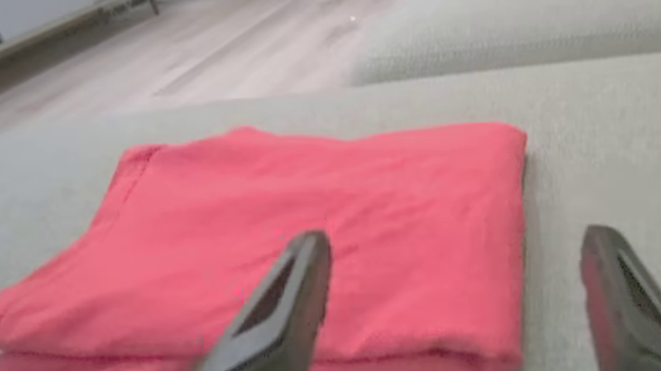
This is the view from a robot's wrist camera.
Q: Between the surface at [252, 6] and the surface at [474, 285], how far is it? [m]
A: The real-world distance between the surface at [474, 285] and the surface at [252, 6] is approximately 2.990 meters.
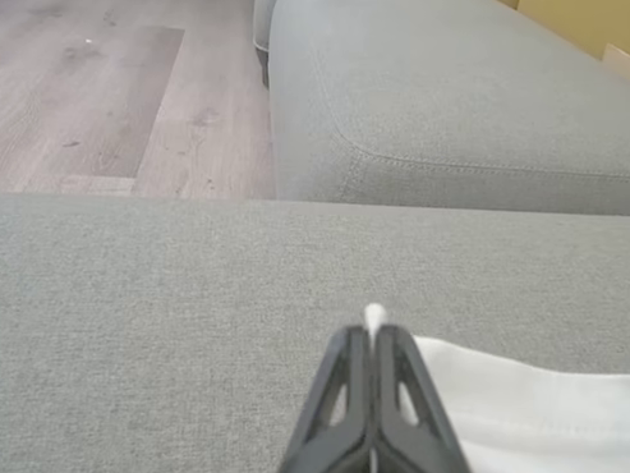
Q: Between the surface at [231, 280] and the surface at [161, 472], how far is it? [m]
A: The real-world distance between the surface at [161, 472] and the surface at [231, 280] is approximately 0.127 meters.
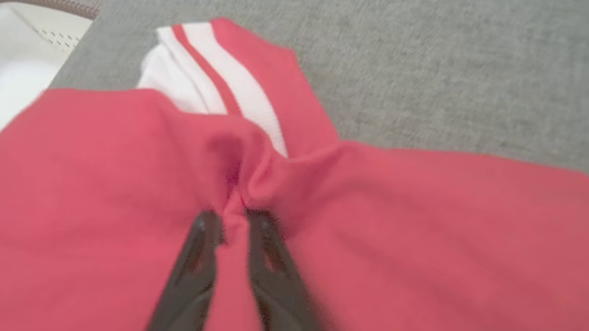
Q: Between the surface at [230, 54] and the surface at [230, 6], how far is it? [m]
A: The real-world distance between the surface at [230, 6] and the surface at [230, 54] is approximately 0.026 meters.
